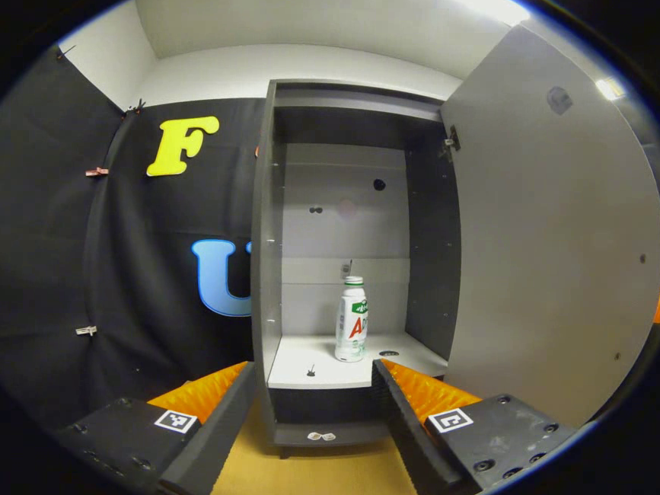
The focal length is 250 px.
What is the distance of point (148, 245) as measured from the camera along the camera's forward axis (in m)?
0.710

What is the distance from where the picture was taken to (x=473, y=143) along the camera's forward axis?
332 mm

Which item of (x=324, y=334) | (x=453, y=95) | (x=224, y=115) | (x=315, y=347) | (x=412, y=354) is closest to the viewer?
(x=453, y=95)

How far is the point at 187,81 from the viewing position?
0.775 metres

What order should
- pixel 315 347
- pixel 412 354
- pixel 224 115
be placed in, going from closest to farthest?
pixel 412 354, pixel 315 347, pixel 224 115

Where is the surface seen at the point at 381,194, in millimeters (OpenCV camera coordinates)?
(152, -174, 682)

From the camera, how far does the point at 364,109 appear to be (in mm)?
404

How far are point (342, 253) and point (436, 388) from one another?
1.858 ft

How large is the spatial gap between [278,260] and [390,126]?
441 mm

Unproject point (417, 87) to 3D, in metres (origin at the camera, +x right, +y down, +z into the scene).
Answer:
(0.511, -1.017, 1.023)

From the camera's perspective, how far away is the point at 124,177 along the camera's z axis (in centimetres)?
68.1

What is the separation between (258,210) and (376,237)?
0.409 m

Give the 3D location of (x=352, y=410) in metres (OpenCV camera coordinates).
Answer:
(0.066, 0.478, 0.500)

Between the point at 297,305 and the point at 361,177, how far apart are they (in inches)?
17.83

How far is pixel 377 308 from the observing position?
0.661 meters

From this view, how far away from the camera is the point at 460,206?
16.06 inches

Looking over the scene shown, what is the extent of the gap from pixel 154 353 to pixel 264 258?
0.782m

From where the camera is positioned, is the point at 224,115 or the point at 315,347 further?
the point at 224,115

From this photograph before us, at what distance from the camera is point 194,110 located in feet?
2.556

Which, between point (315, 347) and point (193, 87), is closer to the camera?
point (315, 347)

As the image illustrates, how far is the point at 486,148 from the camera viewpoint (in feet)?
0.984

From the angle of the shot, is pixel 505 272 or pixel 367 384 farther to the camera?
pixel 367 384

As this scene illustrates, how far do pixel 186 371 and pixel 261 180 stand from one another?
86.3cm
